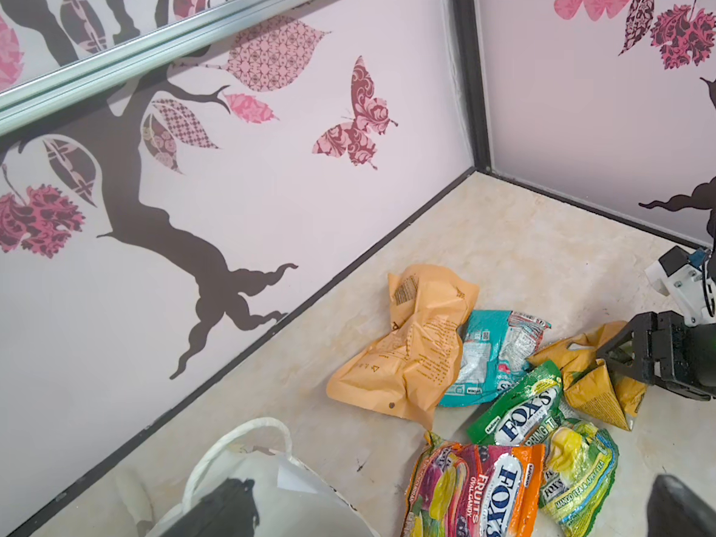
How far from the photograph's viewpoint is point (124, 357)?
68.3cm

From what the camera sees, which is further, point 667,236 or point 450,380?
point 667,236

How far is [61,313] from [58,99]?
0.846ft

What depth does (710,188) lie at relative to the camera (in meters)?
0.548

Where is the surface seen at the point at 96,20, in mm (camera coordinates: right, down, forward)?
(-279, -257, 526)

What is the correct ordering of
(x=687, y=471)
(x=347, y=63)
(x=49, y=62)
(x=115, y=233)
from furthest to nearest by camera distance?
(x=347, y=63), (x=115, y=233), (x=49, y=62), (x=687, y=471)

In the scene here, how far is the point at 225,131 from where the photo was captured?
2.123 ft

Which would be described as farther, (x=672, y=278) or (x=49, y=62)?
(x=49, y=62)

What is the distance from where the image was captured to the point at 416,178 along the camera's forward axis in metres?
0.887

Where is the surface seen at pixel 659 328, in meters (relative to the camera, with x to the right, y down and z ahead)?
(0.300, 0.056, 0.352)

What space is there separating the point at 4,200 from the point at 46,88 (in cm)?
13.5

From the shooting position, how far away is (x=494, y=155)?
92.9 cm

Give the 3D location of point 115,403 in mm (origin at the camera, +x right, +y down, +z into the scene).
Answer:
(-346, 187, 696)

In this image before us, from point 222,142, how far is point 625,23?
0.618 m

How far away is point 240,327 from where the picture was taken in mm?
773

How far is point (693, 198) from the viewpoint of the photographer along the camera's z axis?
580 mm

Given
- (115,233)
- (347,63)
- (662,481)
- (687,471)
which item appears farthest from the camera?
(347,63)

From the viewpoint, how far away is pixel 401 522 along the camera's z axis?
18.28 inches

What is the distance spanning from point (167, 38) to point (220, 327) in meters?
0.406

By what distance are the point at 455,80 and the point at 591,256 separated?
46.5 centimetres

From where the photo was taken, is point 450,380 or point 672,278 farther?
point 450,380

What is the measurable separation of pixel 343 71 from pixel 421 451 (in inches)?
22.57

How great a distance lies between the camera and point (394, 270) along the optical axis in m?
0.762
